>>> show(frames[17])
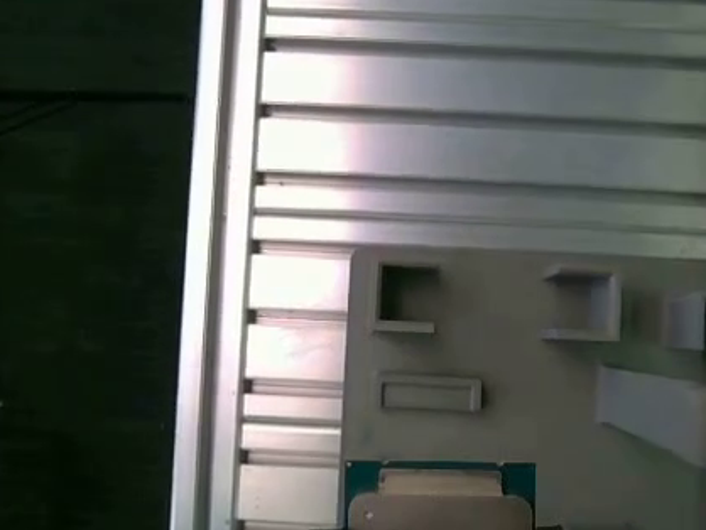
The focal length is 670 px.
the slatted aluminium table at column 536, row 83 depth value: 38.9 cm
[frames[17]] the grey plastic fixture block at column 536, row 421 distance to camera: 36.4 cm
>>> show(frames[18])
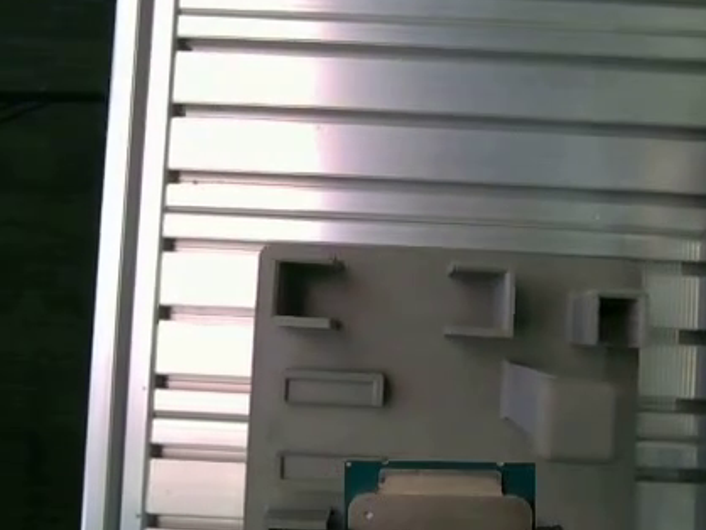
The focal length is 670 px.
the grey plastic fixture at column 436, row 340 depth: 37.6 cm
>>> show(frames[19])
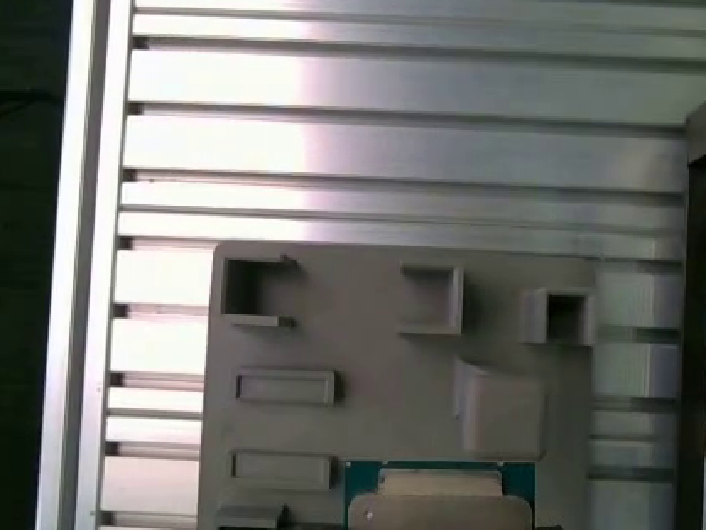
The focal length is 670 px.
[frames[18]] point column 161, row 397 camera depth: 39.3 cm
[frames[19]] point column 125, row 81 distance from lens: 41.2 cm
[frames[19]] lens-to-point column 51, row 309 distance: 40.1 cm
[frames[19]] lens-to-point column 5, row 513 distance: 123.5 cm
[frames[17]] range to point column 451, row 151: 38.9 cm
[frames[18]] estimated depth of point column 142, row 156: 41.0 cm
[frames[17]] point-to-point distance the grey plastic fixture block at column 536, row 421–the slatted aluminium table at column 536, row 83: 19.4 cm
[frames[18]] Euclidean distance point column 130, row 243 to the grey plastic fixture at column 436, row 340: 18.8 cm
